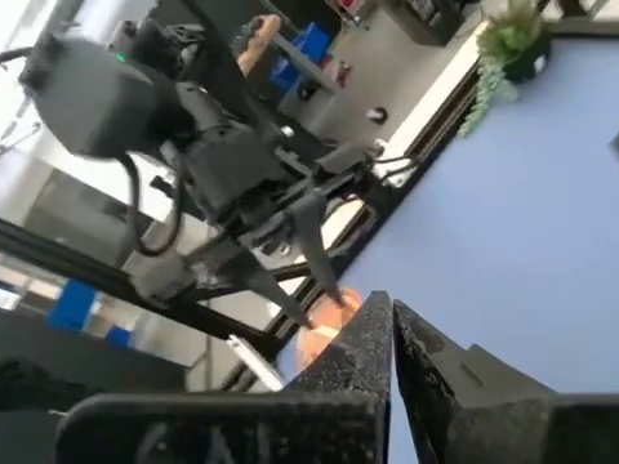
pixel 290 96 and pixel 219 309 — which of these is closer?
pixel 219 309

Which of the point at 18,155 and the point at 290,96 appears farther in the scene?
the point at 18,155

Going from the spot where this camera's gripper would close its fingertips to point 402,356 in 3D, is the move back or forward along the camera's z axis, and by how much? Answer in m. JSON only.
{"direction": "back", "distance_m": 0.023}

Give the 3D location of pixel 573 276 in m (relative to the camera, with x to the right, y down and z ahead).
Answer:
(0.273, 0.046, 0.411)

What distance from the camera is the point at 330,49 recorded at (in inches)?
161.73

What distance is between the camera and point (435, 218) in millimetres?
629

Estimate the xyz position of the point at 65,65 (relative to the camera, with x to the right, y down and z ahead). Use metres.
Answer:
(-0.136, -0.094, 0.245)

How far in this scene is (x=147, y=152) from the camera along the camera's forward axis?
29.6cm

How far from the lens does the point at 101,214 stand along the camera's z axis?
193.86 inches

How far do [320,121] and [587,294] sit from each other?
320.4 centimetres

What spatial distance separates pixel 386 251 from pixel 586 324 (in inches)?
13.54

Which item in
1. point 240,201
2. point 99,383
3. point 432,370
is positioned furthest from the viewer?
point 99,383

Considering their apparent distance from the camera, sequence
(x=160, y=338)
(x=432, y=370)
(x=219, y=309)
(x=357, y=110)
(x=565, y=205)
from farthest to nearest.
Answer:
(x=160, y=338) → (x=357, y=110) → (x=219, y=309) → (x=565, y=205) → (x=432, y=370)

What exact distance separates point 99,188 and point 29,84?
16.938 feet

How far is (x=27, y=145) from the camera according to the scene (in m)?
4.641

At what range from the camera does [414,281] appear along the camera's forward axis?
0.600 metres

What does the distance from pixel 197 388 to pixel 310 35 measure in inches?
115.79

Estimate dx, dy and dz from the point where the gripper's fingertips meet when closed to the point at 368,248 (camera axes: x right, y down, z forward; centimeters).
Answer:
(8.5, 1.0, 62.8)

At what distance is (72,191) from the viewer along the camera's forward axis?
4823mm

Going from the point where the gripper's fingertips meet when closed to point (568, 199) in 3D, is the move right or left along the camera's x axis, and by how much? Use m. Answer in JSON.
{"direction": "right", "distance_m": 0.279}

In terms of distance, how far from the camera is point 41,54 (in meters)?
0.250

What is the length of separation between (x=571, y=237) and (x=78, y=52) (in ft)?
1.533

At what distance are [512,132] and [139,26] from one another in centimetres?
49.5

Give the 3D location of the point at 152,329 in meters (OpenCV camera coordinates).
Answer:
(-1.574, 0.987, 4.357)

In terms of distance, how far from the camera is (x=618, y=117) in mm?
454

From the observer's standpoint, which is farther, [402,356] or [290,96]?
[290,96]

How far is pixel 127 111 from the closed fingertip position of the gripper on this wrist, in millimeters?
209
